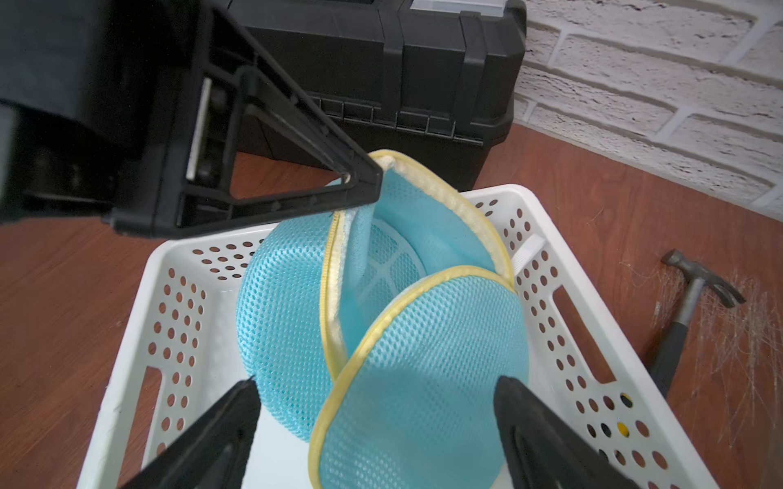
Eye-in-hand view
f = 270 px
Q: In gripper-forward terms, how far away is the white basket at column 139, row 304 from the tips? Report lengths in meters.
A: 0.096 meters
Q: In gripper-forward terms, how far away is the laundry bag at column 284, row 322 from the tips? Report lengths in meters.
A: 0.049 meters
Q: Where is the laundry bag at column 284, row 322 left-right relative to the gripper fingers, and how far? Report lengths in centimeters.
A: 5.0 centimeters to the left
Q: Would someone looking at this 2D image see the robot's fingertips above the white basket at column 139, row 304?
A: no
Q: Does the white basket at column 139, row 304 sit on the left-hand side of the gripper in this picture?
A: yes
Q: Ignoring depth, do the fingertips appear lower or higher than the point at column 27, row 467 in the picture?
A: higher
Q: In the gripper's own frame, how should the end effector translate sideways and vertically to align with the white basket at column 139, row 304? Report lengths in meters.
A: 0.175 meters to the left, 0.041 meters down
